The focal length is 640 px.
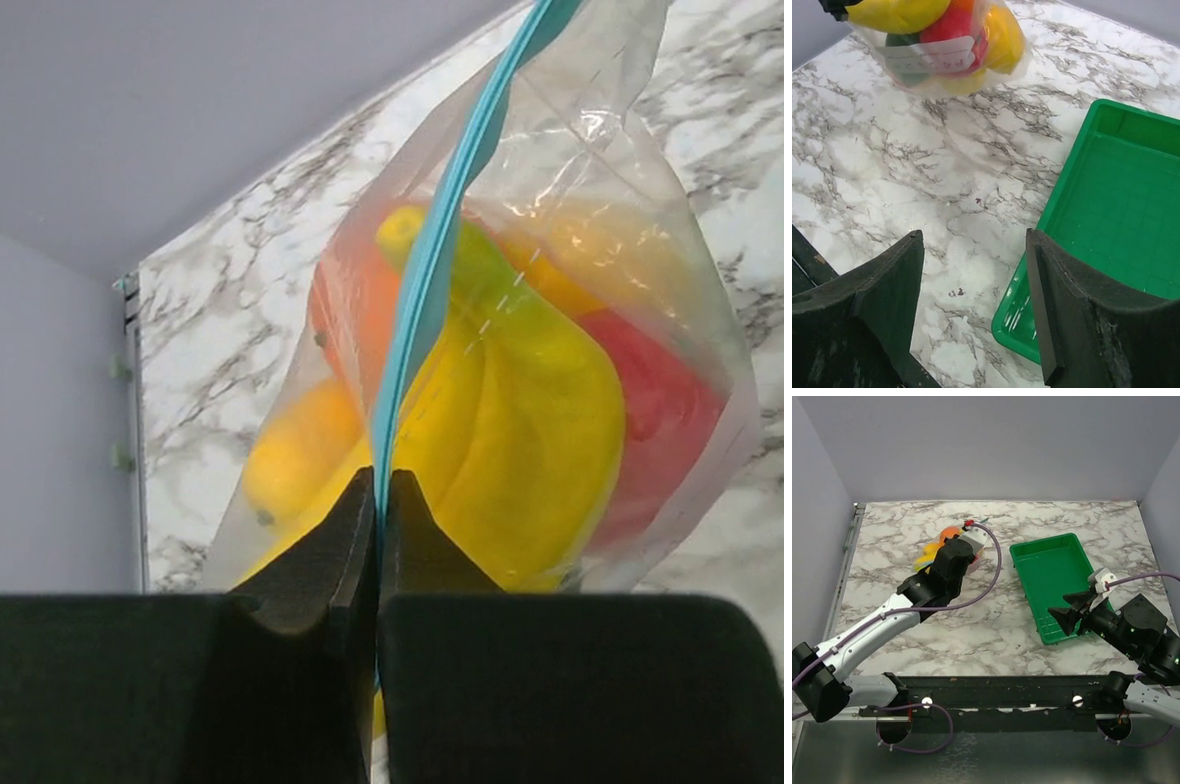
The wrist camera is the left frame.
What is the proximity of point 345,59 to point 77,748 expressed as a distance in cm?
60.2

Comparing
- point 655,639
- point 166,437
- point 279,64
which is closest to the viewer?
point 655,639

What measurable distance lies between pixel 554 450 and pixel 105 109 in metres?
0.549

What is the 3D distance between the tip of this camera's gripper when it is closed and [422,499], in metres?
0.029

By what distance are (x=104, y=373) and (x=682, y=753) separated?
728mm

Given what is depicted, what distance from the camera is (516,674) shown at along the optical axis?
30 millimetres

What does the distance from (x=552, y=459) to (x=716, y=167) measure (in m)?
0.329

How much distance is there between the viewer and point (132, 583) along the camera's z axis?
1.968ft

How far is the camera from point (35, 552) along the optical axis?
544mm

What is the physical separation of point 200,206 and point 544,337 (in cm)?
58.4

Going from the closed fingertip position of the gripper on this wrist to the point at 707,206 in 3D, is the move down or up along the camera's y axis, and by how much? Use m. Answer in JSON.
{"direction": "up", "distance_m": 0.136}

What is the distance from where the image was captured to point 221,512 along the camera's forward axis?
0.530 metres

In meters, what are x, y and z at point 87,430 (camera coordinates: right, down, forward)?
(-0.300, 0.038, 0.639)

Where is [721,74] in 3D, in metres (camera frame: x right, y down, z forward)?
(0.215, -0.208, 0.408)

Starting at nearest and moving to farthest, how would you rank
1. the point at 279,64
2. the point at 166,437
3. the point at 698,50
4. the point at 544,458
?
the point at 544,458
the point at 698,50
the point at 279,64
the point at 166,437

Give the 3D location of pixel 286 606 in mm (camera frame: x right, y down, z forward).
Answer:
(-12, 25, 73)

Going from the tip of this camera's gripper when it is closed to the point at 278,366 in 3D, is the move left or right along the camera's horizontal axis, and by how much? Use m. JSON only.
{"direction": "left", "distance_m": 0.094}

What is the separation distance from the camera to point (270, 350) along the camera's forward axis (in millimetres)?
554

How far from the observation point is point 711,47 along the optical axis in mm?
417

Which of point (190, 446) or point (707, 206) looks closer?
point (707, 206)

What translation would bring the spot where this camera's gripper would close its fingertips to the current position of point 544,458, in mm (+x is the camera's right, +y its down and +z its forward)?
(38, -4, 7)

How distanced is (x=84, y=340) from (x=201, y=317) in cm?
15.5

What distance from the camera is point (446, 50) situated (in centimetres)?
54.9

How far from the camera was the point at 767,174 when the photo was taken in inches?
14.74

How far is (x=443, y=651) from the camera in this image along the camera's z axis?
0.031m

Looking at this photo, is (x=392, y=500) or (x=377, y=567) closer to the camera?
(x=377, y=567)

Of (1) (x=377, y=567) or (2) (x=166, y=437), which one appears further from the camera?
(2) (x=166, y=437)
